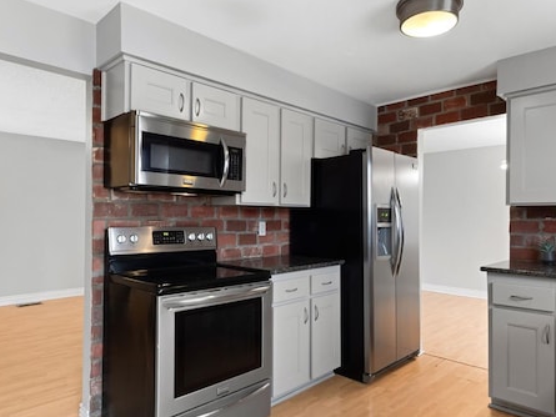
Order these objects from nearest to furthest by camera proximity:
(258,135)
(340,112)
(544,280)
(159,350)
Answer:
(159,350)
(544,280)
(258,135)
(340,112)

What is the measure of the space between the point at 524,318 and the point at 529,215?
89cm

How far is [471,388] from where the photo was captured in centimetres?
286

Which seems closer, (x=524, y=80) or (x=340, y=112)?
(x=524, y=80)

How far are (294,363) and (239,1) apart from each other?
2221 mm

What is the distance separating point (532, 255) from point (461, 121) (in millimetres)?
1212

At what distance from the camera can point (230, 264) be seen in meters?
2.92

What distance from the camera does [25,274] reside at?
558cm

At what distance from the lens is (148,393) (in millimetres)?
1988

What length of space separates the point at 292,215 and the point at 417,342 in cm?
156

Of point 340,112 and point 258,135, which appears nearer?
point 258,135

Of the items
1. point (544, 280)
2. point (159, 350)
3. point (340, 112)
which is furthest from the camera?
point (340, 112)

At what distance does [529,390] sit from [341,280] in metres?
1.35

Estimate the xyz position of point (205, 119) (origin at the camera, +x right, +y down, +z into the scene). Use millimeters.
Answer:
(-452, -559, 2556)

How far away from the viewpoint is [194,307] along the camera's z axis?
207 cm

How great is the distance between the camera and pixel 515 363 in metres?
2.45

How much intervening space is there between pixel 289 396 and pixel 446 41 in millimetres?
2547

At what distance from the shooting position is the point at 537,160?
8.70 feet

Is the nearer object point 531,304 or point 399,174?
point 531,304

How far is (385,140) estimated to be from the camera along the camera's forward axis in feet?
12.9

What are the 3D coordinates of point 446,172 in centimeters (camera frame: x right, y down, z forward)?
(270, -57, 643)

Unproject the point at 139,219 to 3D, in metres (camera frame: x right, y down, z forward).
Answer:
(-0.86, 0.07, 2.54)

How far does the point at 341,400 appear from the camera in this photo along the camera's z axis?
2713 millimetres
